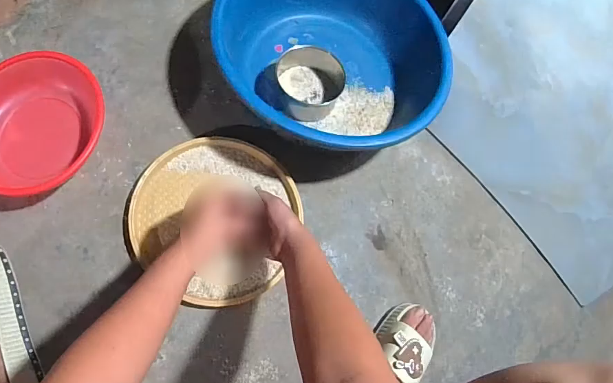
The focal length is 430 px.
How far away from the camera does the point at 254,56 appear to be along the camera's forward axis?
766 millimetres

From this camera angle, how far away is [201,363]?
1.948 ft

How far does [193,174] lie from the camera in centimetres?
66.6

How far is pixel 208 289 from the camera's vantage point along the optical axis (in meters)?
0.613

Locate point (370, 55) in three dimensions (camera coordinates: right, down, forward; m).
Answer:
(0.137, -0.263, 0.809)

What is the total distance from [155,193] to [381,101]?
0.440 m

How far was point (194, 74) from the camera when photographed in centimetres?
73.9

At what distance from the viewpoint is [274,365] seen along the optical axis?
613 mm

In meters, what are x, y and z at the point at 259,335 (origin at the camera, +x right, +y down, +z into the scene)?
(-0.064, 0.219, 0.618)

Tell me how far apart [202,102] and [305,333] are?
47.3cm

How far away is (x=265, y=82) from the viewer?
2.443ft

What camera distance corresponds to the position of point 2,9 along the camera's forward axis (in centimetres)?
61.5

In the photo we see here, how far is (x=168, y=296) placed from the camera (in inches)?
16.22

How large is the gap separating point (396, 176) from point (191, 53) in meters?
0.442

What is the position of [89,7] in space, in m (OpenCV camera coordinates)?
(-0.433, -0.391, 0.738)

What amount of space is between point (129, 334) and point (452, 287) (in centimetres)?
55.2
